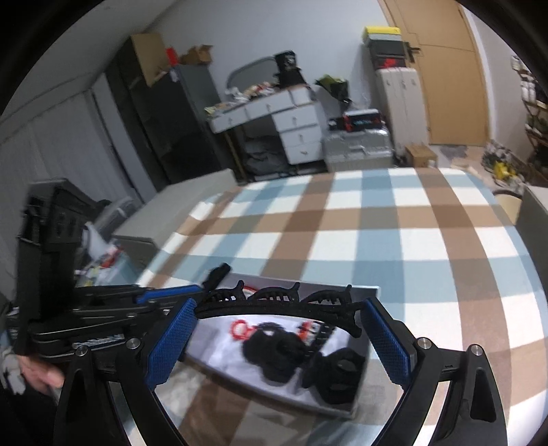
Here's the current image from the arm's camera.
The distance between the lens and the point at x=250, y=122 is 6.4 ft.
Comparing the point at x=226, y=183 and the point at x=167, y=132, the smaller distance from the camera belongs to the point at x=226, y=183.
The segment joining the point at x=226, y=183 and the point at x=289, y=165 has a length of 4.2 ft.
